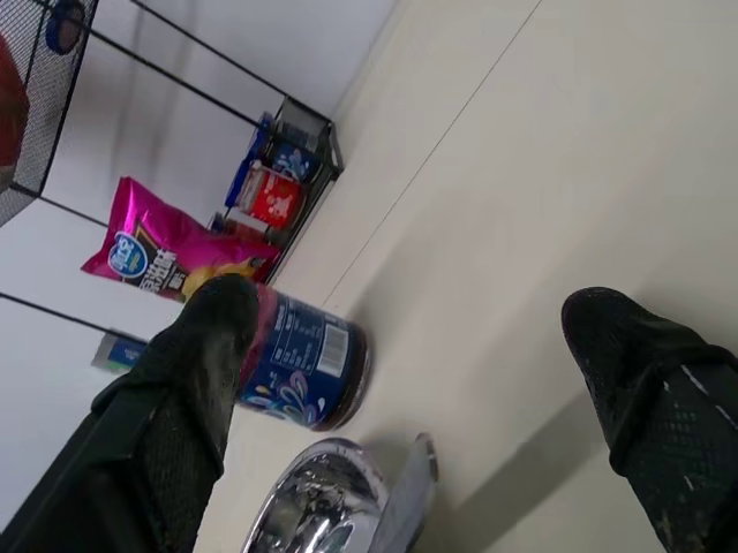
Input: the depth at the surface at (399,427)?
Output: In this image, the depth of the surface at (399,427) is roughly 19.4 cm.
Input: Could you estimate how far the surface at (446,494) is from the camera?
Output: By my estimate, the surface at (446,494) is 15.0 cm from the camera.
Input: what depth is the surface at (539,24) at
Output: The camera sees the surface at (539,24) at a depth of 24.1 cm.
Input: distance from the surface at (686,389) to the surface at (484,112)?
Output: The real-world distance between the surface at (686,389) and the surface at (484,112) is approximately 21.5 cm.
Input: From the camera, how far is the surface at (351,421)?
Output: From where the picture was taken, the surface at (351,421) is about 23.2 cm away.
Input: Give the 3D distance separating the surface at (522,423) and the surface at (446,494).
Output: In the real scene, the surface at (522,423) and the surface at (446,494) are separated by 3.7 cm, point to point.
Input: depth of the surface at (522,423)
Output: The range from the camera to the surface at (522,423) is 13.7 cm.
